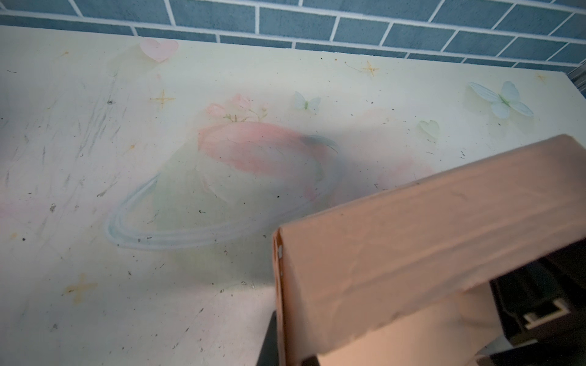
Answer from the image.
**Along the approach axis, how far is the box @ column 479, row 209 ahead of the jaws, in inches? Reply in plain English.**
About 0.4 inches along the axis.

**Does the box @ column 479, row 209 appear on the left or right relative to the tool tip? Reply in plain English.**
Hmm, right.

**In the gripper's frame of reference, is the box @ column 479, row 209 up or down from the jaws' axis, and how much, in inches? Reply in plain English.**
Looks like 1.8 inches up.

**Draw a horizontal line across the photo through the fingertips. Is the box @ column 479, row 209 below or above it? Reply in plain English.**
The box @ column 479, row 209 appears above the fingertips in the photo.

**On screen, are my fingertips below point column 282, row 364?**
No.

